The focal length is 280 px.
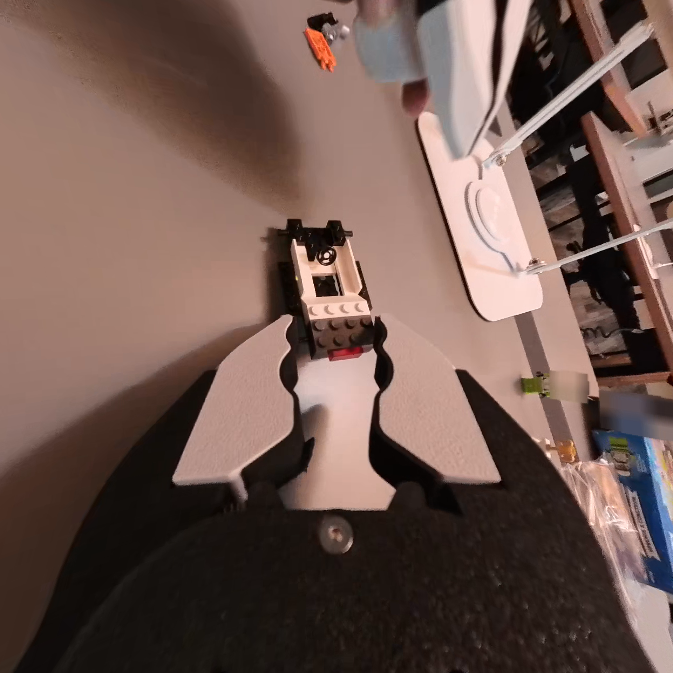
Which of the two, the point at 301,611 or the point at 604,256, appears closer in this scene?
the point at 301,611

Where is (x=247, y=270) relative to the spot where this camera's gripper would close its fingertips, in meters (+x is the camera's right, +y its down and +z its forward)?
(-0.048, -0.027, 0.008)

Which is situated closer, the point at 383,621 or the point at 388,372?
the point at 383,621

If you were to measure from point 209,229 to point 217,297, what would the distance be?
36mm

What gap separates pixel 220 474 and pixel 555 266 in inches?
14.45

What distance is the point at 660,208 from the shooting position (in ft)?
5.429

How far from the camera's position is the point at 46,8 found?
0.125m

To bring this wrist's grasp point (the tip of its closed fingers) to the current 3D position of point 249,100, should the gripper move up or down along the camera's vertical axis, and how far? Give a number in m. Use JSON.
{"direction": "up", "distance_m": 0.139}

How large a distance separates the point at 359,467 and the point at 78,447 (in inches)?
5.05

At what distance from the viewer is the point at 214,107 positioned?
162 millimetres

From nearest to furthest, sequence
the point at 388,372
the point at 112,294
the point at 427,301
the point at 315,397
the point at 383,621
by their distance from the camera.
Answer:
the point at 383,621 < the point at 388,372 < the point at 112,294 < the point at 315,397 < the point at 427,301

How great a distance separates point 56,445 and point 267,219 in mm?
138

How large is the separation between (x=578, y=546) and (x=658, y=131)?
4583 mm

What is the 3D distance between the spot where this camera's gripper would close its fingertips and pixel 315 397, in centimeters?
4.6

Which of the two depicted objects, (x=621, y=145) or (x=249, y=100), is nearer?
(x=249, y=100)

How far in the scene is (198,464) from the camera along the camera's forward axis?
65 millimetres

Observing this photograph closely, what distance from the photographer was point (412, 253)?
23.5 cm

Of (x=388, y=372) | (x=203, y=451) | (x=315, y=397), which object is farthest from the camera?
(x=315, y=397)

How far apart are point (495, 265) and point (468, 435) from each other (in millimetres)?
291

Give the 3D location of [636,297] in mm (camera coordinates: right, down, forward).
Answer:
(1346, -175, 1266)

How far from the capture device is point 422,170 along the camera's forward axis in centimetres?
27.1

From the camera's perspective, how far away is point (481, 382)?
0.821 feet

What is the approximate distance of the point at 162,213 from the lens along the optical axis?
0.441ft

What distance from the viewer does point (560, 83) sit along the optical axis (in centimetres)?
126.2

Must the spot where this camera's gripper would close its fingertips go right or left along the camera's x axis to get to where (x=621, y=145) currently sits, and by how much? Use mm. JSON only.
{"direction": "right", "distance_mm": 1465}

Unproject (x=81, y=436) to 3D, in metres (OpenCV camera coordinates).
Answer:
(-0.093, 0.036, 0.102)

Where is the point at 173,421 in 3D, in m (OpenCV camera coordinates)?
(-0.043, 0.023, 0.075)
